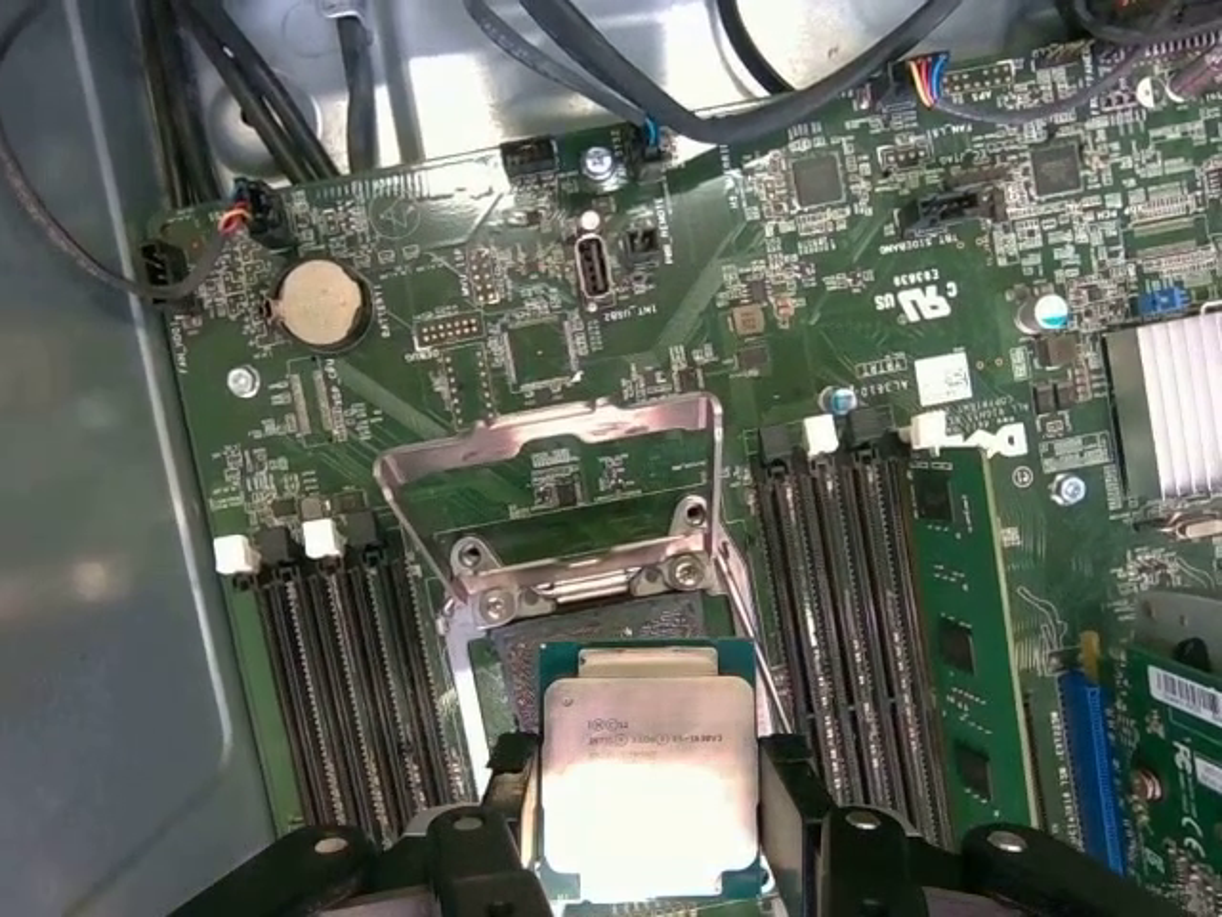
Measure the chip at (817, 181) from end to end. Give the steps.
Real span ≈ 1.1 cm
Edge pixels: (813, 157), (822, 204)
Span in pixels = √((822 − 813)² + (204 − 157)²) = 48 px
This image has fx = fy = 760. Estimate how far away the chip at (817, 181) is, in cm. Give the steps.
Distance = focal length × real span / span in pixels = 760 × 1.1 / 48 = 17.4 cm
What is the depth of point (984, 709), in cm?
16.5
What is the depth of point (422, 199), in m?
0.182
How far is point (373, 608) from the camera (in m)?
0.186
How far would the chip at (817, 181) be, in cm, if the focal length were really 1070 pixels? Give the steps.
Distance = focal length × real span / span in pixels = 1070 × 1.1 / 48 = 24.5 cm
